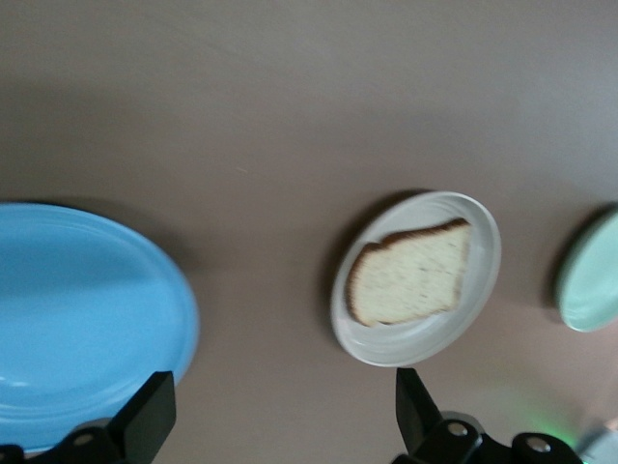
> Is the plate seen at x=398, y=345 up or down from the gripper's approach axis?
Go down.
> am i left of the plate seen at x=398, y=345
yes
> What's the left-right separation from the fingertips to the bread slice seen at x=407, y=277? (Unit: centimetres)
About 10 centimetres to the right, I think.
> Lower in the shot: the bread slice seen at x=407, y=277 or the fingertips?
The fingertips are lower in the shot.
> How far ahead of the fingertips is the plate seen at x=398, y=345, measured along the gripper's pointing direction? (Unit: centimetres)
Approximately 25 centimetres.
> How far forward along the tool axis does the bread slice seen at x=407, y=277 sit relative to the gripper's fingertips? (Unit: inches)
That'd be 8 inches.
